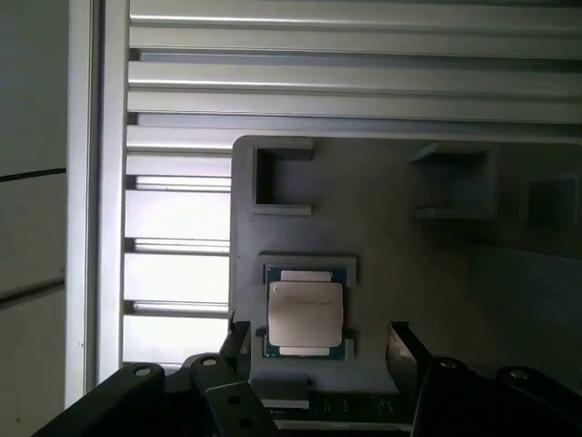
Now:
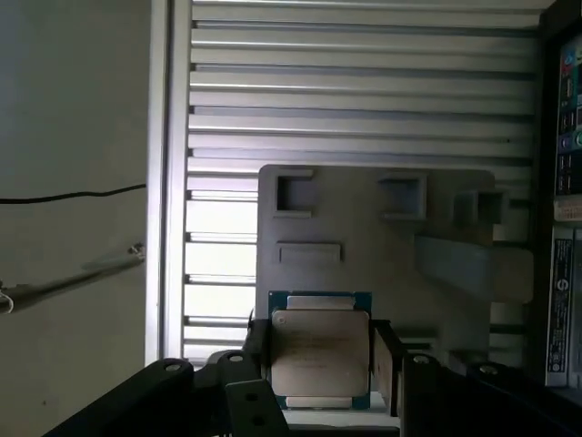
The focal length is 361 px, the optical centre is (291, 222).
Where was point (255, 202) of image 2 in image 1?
[227, 193]
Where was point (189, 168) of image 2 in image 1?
[130, 143]
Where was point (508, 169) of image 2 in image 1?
out of view
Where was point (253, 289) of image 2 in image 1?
[225, 321]
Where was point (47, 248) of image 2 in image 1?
[23, 251]
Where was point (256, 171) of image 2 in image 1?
[230, 147]
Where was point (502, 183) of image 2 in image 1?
out of view
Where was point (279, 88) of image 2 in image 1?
[264, 24]
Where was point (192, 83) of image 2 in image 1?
[133, 15]
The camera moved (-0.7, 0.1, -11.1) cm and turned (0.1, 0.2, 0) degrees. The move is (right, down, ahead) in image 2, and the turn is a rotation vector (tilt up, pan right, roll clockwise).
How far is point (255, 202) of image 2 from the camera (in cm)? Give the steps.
Same point in image 1: (227, 193)
Lens distortion: small
Without the rotation = (227, 193) rotated by (-0.1, -0.2, 0) degrees = (226, 194)
Parallax in x = 226 - 255 = -29 px
Pixels from centre = 226 - 291 = -65 px
Depth = (focal length * move right - pixels from centre * move ahead) / parallax = (361 * (-0.7) - (-65) * (-11.1)) / (-29) = (-252.7 - 721.5) / (-29) = -974.2 / (-29) = 33.6 cm
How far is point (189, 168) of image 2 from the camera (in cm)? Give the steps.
Same point in image 1: (130, 143)
Lens distortion: small
Without the rotation = (130, 143) rotated by (-0.1, -0.2, 0) degrees = (129, 144)
Parallax in x = 129 - 189 = -60 px
Pixels from centre = 129 - 291 = -162 px
Depth = (focal length * move right - pixels from centre * move ahead) / parallax = (361 * (-0.7) - (-162) * (-11.1)) / (-60) = (-252.7 - 1798.2) / (-60) = -2050.9 / (-60) = 34.2 cm
